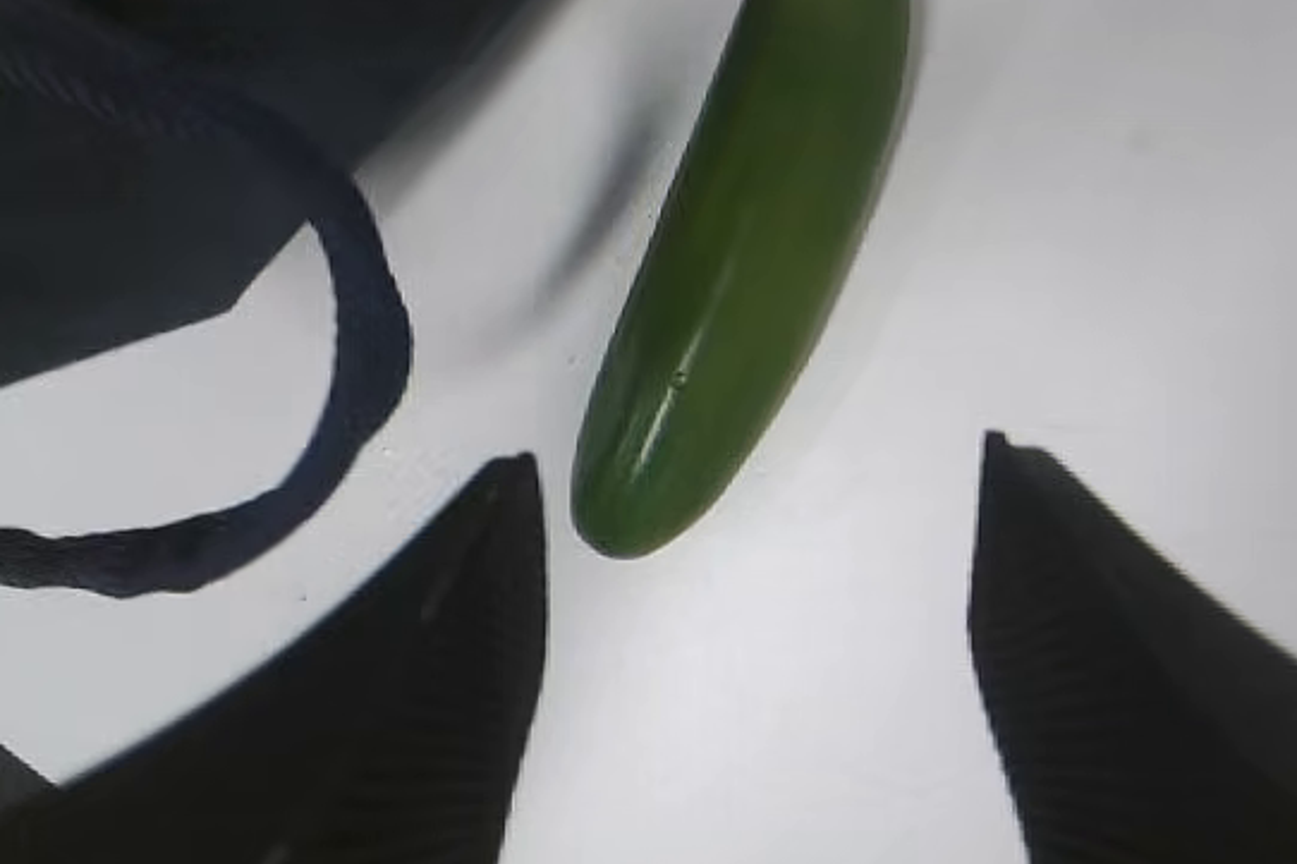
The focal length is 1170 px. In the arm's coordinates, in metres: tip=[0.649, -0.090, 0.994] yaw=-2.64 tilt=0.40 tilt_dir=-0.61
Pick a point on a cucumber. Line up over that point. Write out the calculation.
Cucumber: pixel (762, 218)
Going straight down, the gripper lands at: (878, 329)
Error right in the picture ≈ -0.024 m
Error up in the picture ≈ 0.031 m
Picture right, in the arm's axes = (cos(yaw), sin(yaw)) = (cos(-2.64), sin(-2.64)) = (-0.877, -0.481)
Picture up, in the arm's axes = (-sin(yaw), cos(yaw)) = (0.481, -0.877)
Move = error right × picture right + error up × picture up = -0.024 × (-0.877, -0.481) + 0.031 × (0.481, -0.877) = (0.036, -0.016) m
Target = tip + move = (0.649, -0.090) + (0.036, -0.016) = (0.685, -0.106) m
Distance to move = √(0.036² + (-0.016)²) = 0.039 m
Lined up to begin with (within 0.02 m)? 0.039 ≥ 0.02, so no
